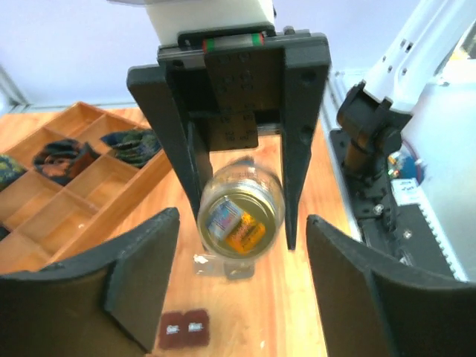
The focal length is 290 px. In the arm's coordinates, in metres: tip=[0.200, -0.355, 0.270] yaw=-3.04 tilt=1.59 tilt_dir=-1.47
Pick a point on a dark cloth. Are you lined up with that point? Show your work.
Dark cloth: pixel (63, 159)
Going straight down, the gripper lands at: (241, 217)
Error right in the picture: about -0.317 m
Error up in the picture: about 0.248 m
Picture right, in the arm's axes = (cos(yaw), sin(yaw)) = (cos(-3.04), sin(-3.04)) = (-0.995, -0.101)
Picture up, in the arm's axes = (-sin(yaw), cos(yaw)) = (0.101, -0.995)
Move = error right * picture right + error up * picture up = -0.317 * (-0.995, -0.101) + 0.248 * (0.101, -0.995) = (0.340, -0.215) m
New position = tip + move = (0.200, -0.355) + (0.340, -0.215) = (0.540, -0.570) m
Distance to move = sqrt(0.340^2 + (-0.215)^2) = 0.402 m
Lined up (within 0.02 m)? 0.402 >= 0.02, so no
